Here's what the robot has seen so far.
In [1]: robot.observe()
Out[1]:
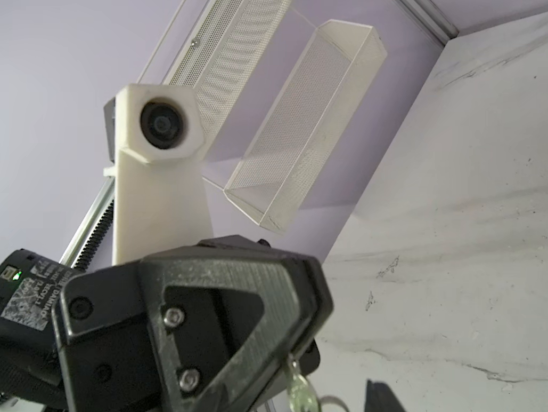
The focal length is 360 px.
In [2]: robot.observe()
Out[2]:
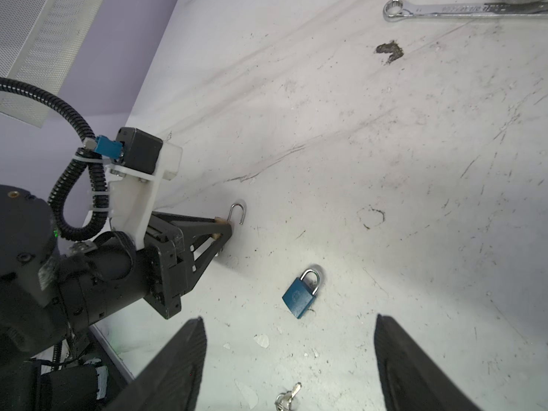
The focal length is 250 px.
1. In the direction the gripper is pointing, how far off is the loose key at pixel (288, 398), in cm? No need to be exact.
6
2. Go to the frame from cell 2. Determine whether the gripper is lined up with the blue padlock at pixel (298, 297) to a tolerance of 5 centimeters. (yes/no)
No
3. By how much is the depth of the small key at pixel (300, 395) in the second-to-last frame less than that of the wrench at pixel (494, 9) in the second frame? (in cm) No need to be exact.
12
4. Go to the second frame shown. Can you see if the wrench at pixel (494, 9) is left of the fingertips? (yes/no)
No
